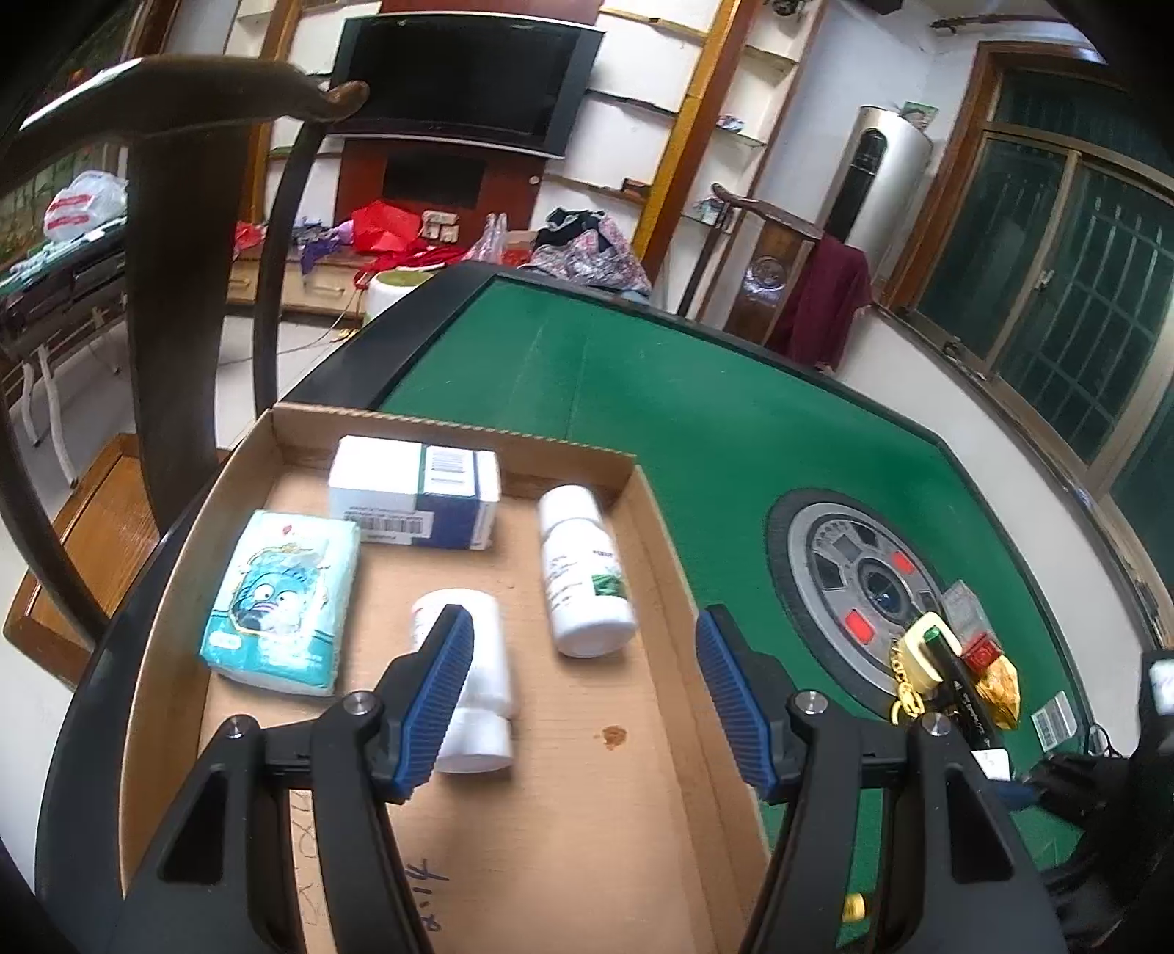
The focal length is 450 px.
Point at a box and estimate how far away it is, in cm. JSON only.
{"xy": [405, 492], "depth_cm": 17.6}
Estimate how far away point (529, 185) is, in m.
1.718
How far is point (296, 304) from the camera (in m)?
1.623
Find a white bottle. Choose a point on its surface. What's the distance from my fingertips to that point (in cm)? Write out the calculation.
Where the fingertips would meet: pixel (585, 611), depth ≈ 13.1 cm
White bottle: pixel (593, 621), depth ≈ 17.0 cm
Forward = object depth − fingertip depth = 17.0 − 13.1 = 3.9 cm
Right of the fingertips ≈ 0.3 cm
Down from the fingertips ≈ 1.5 cm
Total distance = √(forward² + right² + down²) = √(3.9² + 0.3² + 1.5²) = 4.2 cm
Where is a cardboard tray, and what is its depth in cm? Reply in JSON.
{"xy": [617, 836], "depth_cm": 13.2}
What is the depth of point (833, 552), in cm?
30.4
